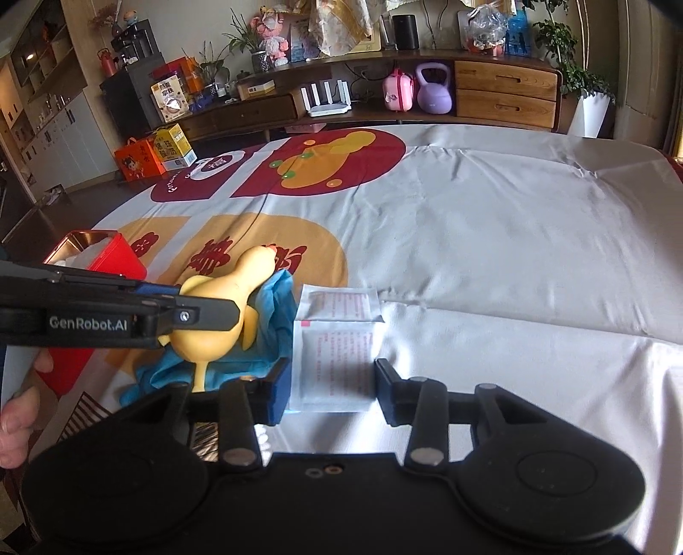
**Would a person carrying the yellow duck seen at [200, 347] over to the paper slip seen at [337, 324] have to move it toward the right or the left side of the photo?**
right

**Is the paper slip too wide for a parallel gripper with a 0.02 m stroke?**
Yes.

